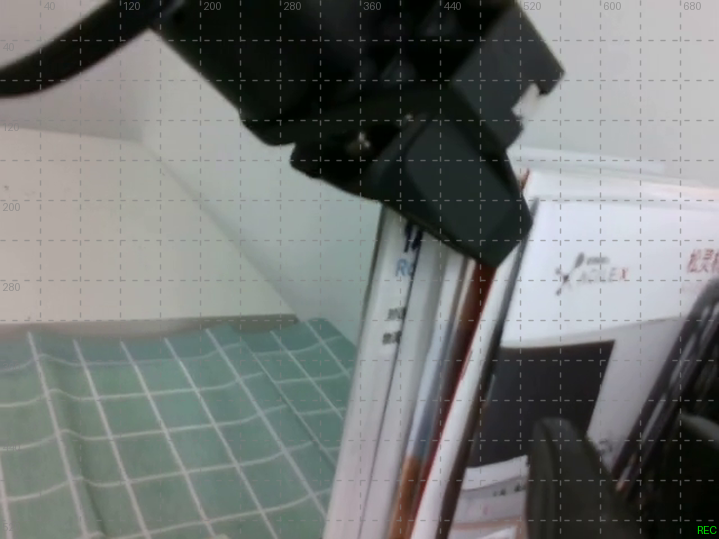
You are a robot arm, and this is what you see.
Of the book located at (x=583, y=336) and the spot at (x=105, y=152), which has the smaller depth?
The book located at (x=583, y=336)
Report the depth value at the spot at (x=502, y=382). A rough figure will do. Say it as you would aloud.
Twenty-four centimetres
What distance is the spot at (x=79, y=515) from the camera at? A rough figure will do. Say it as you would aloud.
Forty-two centimetres
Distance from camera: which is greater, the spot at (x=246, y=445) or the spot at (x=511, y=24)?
The spot at (x=246, y=445)
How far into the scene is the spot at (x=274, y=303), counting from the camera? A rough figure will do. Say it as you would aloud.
Seventy-eight centimetres
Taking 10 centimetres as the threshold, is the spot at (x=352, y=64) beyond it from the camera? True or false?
True
